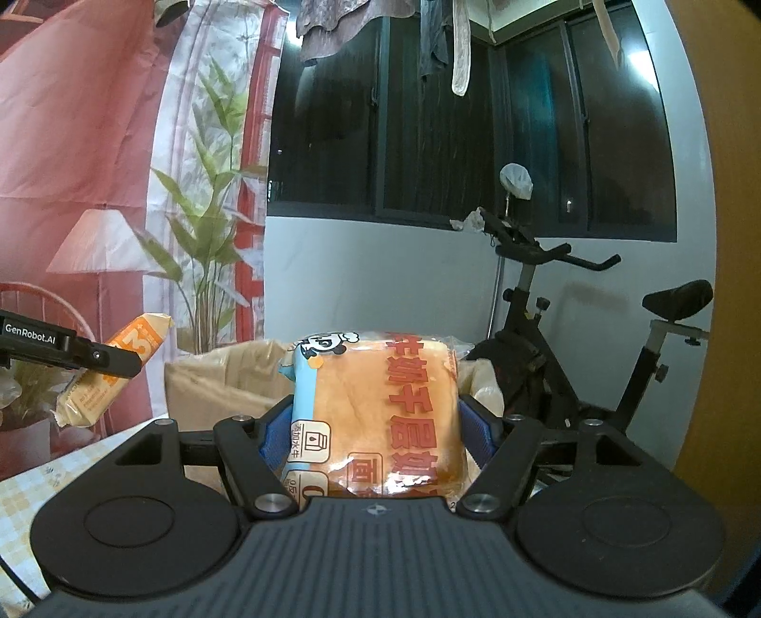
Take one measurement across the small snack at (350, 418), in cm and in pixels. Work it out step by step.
Physical size: about 5.7 cm
Edge pixels: (292, 420), (457, 415)
Size in the image = sqrt((457 - 292)^2 + (420 - 415)^2) = 165 px
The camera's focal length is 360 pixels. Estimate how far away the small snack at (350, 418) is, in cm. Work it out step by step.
Depth = focal length * physical size / size in the image = 360 * 5.7 / 165 = 12.4 cm
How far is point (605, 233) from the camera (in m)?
1.243
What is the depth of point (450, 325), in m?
1.606
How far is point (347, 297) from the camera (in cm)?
137.6
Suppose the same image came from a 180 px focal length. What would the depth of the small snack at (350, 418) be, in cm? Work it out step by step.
Depth = focal length * physical size / size in the image = 180 * 5.7 / 165 = 6.2 cm
